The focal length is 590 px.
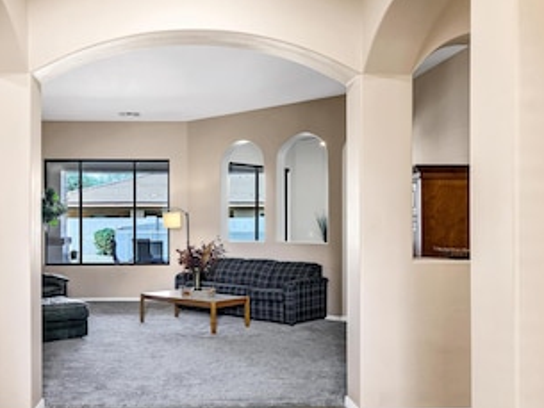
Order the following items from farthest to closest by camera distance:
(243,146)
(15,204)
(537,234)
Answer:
(243,146), (15,204), (537,234)

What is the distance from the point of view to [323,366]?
17.9 ft

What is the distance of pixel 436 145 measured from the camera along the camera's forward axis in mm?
7029

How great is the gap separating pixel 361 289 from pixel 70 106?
19.3 ft

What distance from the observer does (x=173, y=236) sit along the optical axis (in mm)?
9705

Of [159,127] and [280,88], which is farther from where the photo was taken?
[159,127]

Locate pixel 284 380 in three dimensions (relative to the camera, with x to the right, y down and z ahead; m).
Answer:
(0.09, 1.47, 4.92)

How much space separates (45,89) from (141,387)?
445cm

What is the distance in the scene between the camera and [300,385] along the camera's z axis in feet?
15.7

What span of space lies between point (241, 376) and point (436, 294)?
1803mm

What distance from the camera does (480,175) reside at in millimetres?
2523

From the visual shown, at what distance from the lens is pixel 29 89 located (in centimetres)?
372

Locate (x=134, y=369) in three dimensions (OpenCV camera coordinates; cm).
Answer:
(-124, 149, 513)

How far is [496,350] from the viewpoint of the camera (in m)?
2.37

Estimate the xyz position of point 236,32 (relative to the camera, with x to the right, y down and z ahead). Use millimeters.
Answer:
(-248, -1111, 3915)

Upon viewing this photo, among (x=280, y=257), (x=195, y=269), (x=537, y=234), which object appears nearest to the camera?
(x=537, y=234)

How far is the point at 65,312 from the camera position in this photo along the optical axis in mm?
6373

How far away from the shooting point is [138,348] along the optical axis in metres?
5.99

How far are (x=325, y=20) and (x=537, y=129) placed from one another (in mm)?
2106

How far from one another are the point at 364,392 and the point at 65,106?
623cm

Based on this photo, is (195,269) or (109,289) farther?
(109,289)

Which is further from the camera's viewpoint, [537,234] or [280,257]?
[280,257]

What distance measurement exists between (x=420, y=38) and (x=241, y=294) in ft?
16.3
